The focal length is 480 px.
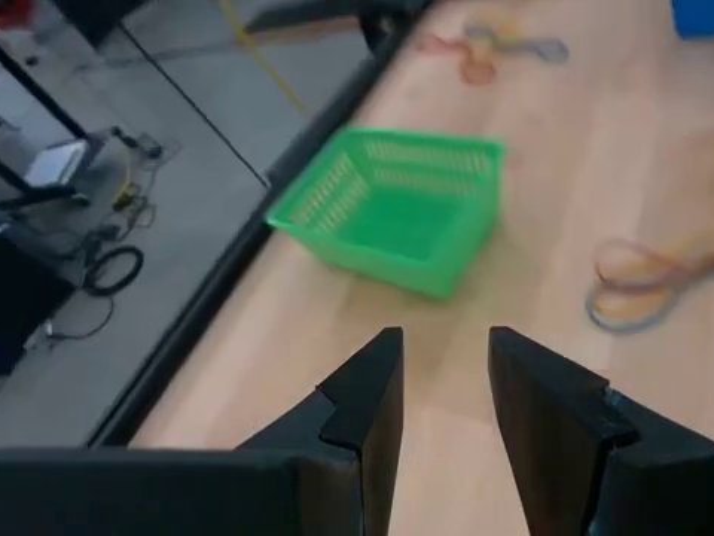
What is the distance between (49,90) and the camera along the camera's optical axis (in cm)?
372.7

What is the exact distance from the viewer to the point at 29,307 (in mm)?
2225

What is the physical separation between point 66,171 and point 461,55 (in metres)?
3.08

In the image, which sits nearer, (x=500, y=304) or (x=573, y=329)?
(x=573, y=329)

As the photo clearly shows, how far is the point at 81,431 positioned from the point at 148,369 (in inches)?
62.77

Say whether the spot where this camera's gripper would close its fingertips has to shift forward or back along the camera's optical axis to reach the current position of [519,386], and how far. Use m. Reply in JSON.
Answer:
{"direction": "back", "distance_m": 0.026}

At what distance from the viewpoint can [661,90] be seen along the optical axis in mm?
367

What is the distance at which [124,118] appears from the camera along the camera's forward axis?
365.0 centimetres

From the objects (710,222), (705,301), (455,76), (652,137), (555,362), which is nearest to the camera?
(555,362)

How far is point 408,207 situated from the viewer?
401 mm

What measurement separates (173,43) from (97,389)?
3596 millimetres

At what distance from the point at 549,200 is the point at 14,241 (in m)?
2.49

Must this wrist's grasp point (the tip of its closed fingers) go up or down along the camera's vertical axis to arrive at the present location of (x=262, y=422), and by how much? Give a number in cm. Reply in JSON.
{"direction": "down", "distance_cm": 8.3}

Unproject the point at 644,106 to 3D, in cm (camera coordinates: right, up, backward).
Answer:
(23.0, 12.9, -36.4)

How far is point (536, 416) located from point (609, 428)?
0.64 inches

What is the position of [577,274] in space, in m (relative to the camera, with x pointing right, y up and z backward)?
(0.142, -0.004, -0.297)

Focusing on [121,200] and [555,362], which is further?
[121,200]

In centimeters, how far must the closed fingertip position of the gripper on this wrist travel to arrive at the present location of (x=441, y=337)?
20.9

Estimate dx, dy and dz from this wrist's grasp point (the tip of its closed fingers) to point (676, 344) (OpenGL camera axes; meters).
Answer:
(0.153, -0.021, -0.137)

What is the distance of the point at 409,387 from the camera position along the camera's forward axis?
0.978 ft

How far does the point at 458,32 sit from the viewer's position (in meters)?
0.56

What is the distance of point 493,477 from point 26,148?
4.01m

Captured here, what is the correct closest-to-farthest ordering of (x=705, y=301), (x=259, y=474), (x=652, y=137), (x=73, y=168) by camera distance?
1. (x=259, y=474)
2. (x=705, y=301)
3. (x=652, y=137)
4. (x=73, y=168)

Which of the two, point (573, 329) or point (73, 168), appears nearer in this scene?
point (573, 329)

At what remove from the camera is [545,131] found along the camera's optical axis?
0.39 metres

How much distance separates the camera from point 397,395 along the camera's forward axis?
3.49 inches

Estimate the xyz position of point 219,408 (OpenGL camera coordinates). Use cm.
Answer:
(-9.7, -10.0, -35.2)
